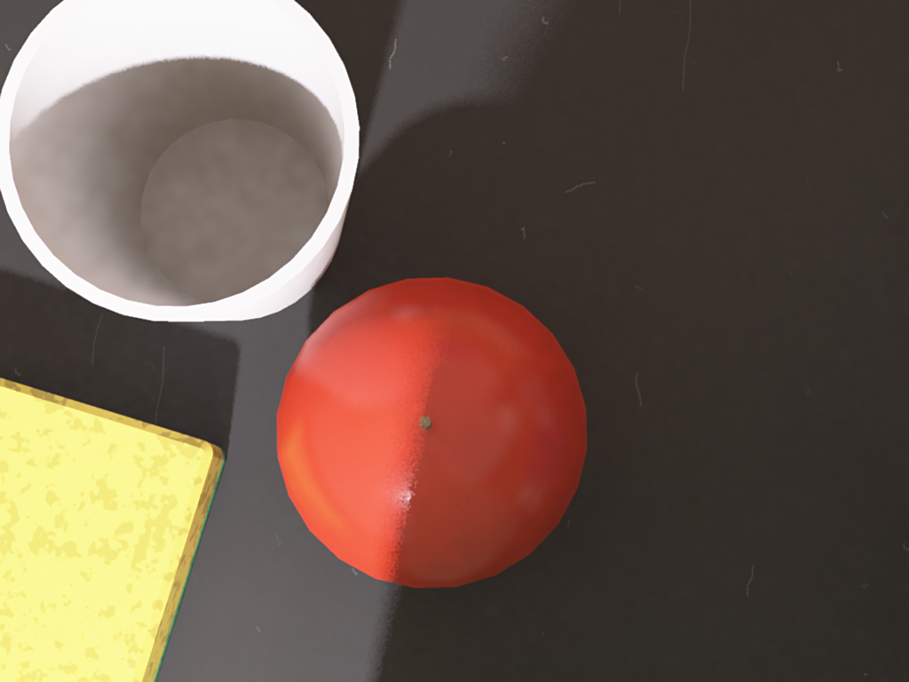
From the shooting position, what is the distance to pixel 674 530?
2.077ft

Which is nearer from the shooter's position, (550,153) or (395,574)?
(395,574)

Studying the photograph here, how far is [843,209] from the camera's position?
0.639 m

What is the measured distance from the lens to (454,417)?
569 mm

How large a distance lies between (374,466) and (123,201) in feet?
0.340

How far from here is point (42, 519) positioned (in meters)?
0.606

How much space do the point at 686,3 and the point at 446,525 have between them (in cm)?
15.8

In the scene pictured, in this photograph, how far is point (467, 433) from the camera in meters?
0.570

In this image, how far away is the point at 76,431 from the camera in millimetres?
608

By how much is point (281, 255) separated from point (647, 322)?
0.094 metres

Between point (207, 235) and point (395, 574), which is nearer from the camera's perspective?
point (395, 574)

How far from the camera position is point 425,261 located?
641 millimetres

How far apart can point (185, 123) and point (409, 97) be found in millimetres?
57

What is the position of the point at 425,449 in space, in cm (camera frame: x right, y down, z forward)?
(-0.6, 2.4, 56.9)

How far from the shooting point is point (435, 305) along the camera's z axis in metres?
0.582

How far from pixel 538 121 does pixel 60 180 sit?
5.26 inches

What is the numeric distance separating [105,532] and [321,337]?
7.2cm

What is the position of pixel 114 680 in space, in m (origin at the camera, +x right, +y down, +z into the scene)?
(-0.081, 0.081, 0.602)

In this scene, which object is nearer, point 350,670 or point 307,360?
point 307,360

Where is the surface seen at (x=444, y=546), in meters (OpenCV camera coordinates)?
(-0.002, 0.047, 0.577)

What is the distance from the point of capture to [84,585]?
1.983ft
